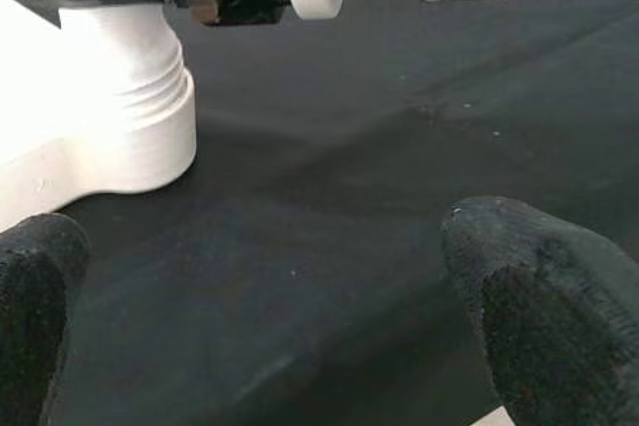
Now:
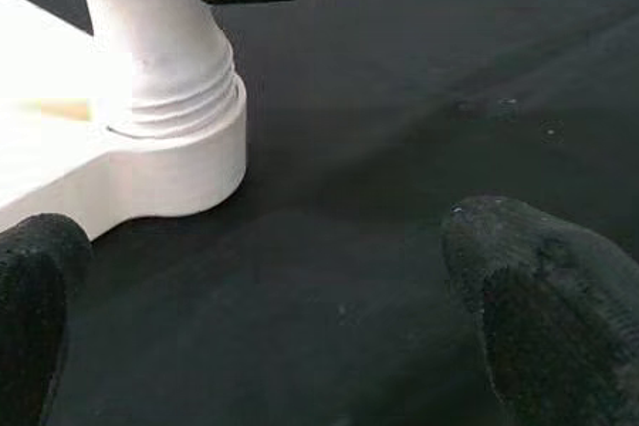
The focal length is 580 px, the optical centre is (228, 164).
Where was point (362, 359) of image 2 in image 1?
[299, 317]
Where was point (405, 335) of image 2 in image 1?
[339, 300]
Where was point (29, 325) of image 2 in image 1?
on the gripper
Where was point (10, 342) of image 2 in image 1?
on the gripper
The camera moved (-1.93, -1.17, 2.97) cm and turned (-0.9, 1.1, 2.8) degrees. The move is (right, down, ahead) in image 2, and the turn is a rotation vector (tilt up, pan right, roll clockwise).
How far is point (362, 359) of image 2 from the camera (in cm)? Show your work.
Match in image 1: (299, 317)
Lens distortion: small
Corrected for the turn = (299, 317) rotated by (0.9, -1.1, -2.8) degrees = (295, 304)
Shift in x = 295 - 362 = -67 px
Pixels from centre = 295 - 228 = 67 px
Depth = (focal length · move right - pixels from centre · move ahead) / shift = (580 · (-1.93) - 67 · 2.97) / (-67) = (-1119.4 - 198.99) / (-67) = -1318.39 / (-67) = 19.7 cm
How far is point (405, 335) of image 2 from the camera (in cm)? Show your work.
Match in image 1: (339, 300)
Lens distortion: small
Corrected for the turn = (339, 300) rotated by (0.9, -1.1, -2.8) degrees = (333, 285)
Shift in x = 333 - 405 = -72 px
Pixels from centre = 333 - 228 = 105 px
Depth = (focal length · move right - pixels from centre · move ahead) / shift = (580 · (-1.93) - 105 · 2.97) / (-72) = (-1119.4 - 311.85) / (-72) = -1431.25 / (-72) = 19.9 cm
